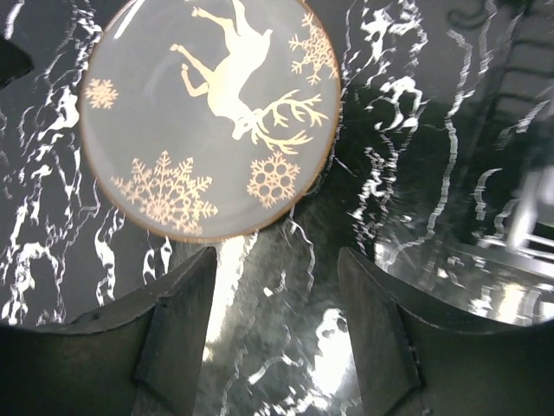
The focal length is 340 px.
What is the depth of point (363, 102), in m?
0.268
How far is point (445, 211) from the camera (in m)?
0.256
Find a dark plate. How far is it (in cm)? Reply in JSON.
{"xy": [210, 100], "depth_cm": 27.2}
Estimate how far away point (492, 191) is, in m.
0.250
